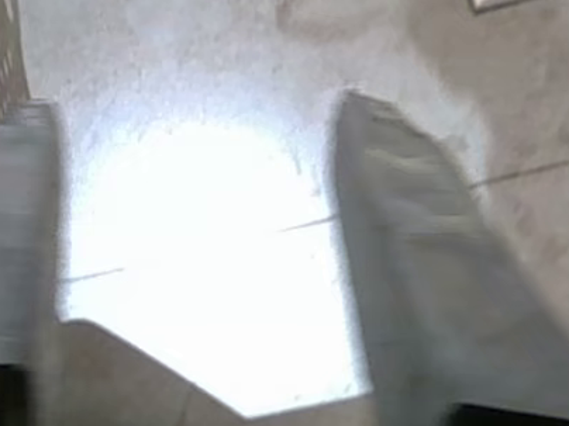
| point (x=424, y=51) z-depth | 722 millimeters |
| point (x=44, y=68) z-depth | 723 millimeters |
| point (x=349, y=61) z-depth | 721 millimeters |
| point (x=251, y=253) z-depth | 731 millimeters |
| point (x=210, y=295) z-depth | 732 millimeters |
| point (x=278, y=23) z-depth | 719 millimeters |
